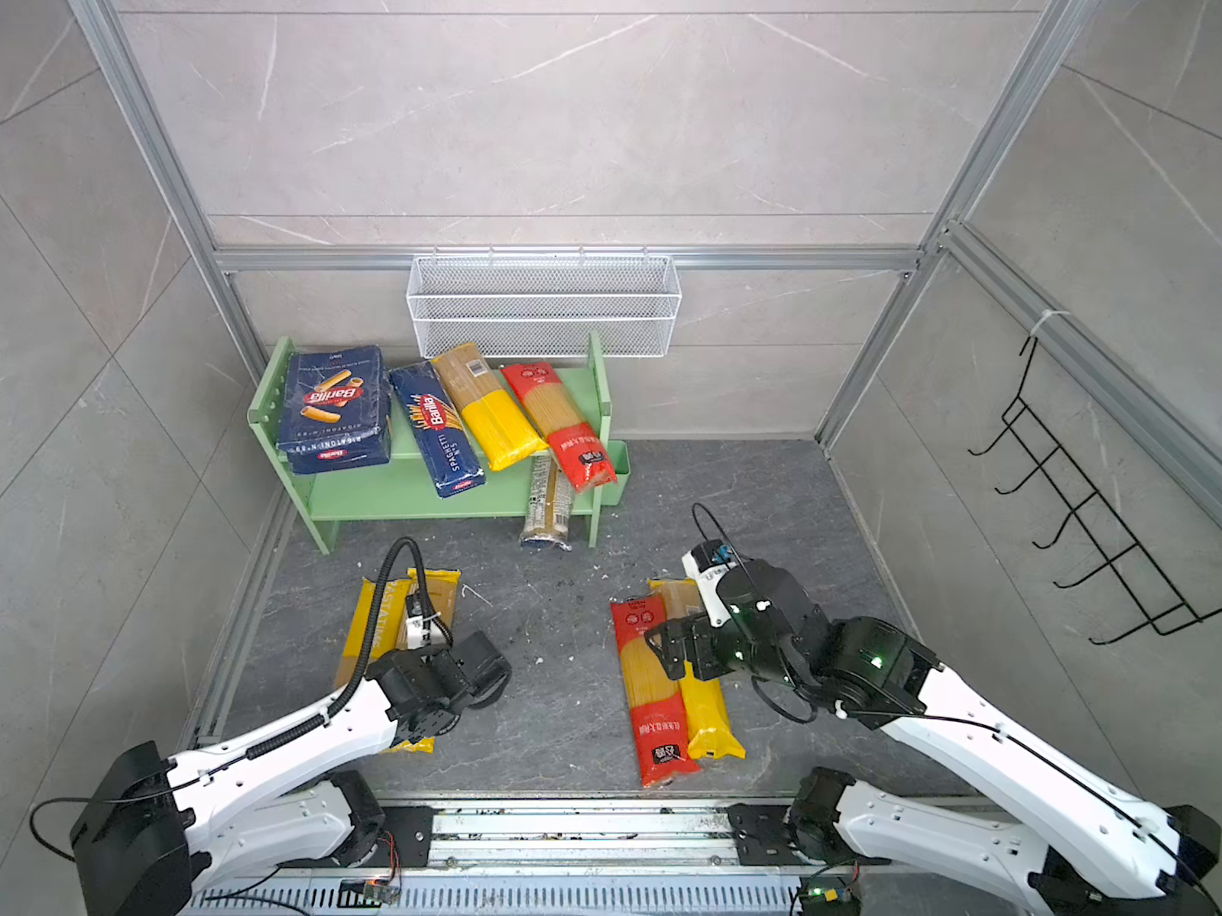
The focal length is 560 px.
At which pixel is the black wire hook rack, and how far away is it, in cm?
(1168, 612), 59.1 cm
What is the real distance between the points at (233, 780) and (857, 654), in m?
0.521
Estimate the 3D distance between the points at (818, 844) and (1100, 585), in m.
0.471
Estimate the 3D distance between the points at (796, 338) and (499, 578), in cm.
73.2
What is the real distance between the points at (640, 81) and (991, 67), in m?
0.471
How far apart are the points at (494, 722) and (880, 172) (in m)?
1.023
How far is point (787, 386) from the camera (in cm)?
116.1
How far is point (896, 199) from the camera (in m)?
0.875
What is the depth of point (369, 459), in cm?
80.0
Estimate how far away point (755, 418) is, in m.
1.235
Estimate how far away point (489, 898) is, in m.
0.712
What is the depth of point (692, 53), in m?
0.729
